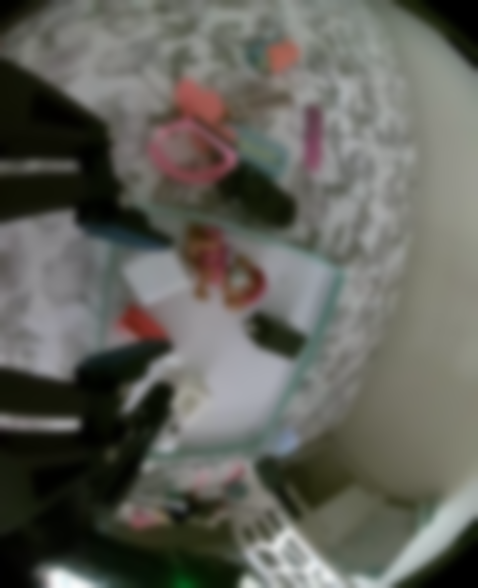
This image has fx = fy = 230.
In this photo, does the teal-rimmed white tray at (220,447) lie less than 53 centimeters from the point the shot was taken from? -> yes
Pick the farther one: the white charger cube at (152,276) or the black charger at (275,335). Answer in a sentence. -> Of the white charger cube at (152,276) and the black charger at (275,335), the one with the larger depth is the black charger.
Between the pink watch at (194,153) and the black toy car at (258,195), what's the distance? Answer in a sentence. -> The straight-line distance between the pink watch at (194,153) and the black toy car at (258,195) is 6.6 centimeters.
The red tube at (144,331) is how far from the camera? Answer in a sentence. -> In this image, the depth of the red tube at (144,331) is roughly 17.8 centimeters.
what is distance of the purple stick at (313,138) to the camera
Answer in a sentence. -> Looking through the camera, the purple stick at (313,138) is about 18.6 centimeters away.
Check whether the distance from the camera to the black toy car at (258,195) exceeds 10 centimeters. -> yes
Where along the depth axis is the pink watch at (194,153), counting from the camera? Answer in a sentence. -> The range from the camera to the pink watch at (194,153) is 16.3 centimeters.
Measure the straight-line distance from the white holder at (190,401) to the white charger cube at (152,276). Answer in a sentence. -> The estimated distance from the white charger cube at (152,276) to the white holder at (190,401) is 13.9 centimeters.
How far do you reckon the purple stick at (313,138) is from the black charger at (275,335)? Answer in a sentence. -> Measured in 3D, the distance from the purple stick at (313,138) to the black charger at (275,335) is 21.1 centimeters.
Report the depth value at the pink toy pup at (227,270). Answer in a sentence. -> In this image, the depth of the pink toy pup at (227,270) is roughly 18.0 centimeters.
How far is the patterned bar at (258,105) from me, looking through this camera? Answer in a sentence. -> Along the camera's viewing axis, the patterned bar at (258,105) is 15.0 centimeters out.
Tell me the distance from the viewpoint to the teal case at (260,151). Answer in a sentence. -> The photo places the teal case at (260,151) at a depth of 16.7 centimeters.
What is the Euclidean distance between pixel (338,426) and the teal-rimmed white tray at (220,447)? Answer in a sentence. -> The distance of pixel (338,426) from the teal-rimmed white tray at (220,447) is about 42.1 centimeters.
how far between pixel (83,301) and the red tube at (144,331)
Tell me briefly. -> Straight-line distance, pixel (83,301) to the red tube at (144,331): 6.2 centimeters.
